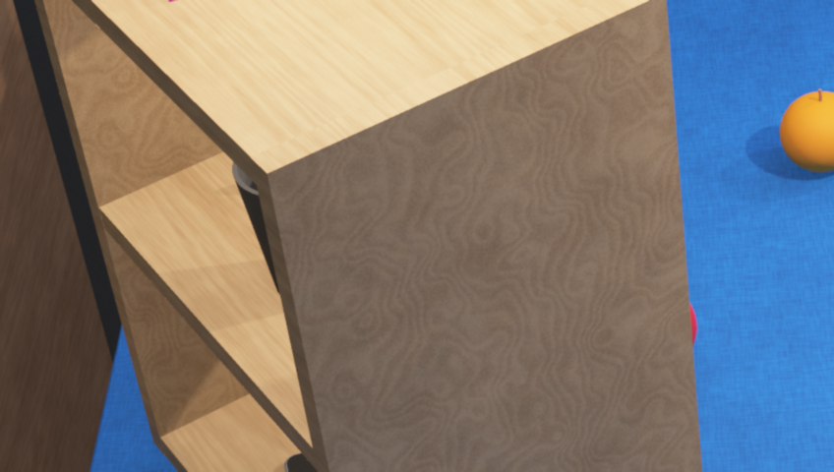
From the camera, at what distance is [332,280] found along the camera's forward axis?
124.5 centimetres

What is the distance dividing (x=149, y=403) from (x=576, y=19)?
515 millimetres

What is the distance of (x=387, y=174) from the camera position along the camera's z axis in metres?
1.229

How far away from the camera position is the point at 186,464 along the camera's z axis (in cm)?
162.8

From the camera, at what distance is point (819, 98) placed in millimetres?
1793

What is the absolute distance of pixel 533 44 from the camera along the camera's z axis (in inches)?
49.07

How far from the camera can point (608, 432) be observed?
1420mm

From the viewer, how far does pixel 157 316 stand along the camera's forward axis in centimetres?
159.9

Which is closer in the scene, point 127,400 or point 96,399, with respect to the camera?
point 127,400

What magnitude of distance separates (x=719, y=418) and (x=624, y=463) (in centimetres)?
19.8

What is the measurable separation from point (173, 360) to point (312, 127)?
0.449m

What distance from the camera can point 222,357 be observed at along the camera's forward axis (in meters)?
1.414

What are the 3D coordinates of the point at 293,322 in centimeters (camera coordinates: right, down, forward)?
(-6.5, 4.5, 125.4)

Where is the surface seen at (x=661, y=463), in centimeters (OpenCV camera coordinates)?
(15.0, 14.0, 146.1)

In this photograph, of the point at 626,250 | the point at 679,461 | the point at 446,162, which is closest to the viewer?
the point at 446,162

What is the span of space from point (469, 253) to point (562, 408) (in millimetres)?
147

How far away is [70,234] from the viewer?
99.62 inches

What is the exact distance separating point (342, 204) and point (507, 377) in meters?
0.184

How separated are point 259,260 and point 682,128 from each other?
1.750 feet

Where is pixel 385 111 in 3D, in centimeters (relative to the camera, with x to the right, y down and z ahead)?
(-1.6, -6.4, 121.6)

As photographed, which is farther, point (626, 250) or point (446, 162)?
point (626, 250)

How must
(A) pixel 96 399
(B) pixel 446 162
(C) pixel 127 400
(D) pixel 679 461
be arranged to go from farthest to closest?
(A) pixel 96 399, (C) pixel 127 400, (D) pixel 679 461, (B) pixel 446 162
